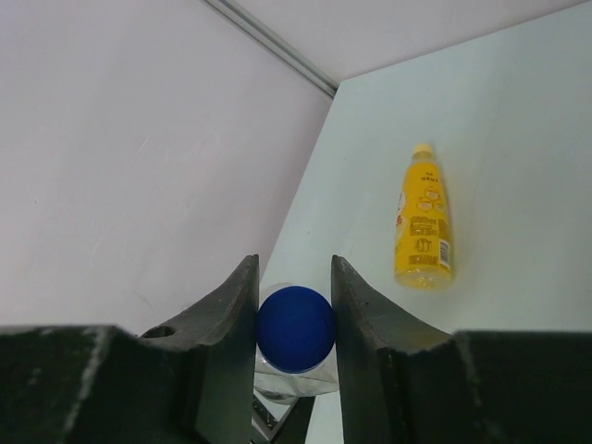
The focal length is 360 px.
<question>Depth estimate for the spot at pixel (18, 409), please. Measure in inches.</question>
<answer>1.2 inches</answer>
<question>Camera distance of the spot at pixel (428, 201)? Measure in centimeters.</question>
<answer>47.0 centimeters</answer>
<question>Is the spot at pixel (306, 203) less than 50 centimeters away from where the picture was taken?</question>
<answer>No</answer>
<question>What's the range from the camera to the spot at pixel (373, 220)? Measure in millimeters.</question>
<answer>607 millimeters</answer>
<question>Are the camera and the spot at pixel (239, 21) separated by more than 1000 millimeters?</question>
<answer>No</answer>
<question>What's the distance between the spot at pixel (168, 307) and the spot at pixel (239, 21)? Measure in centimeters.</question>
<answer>61.8 centimeters</answer>
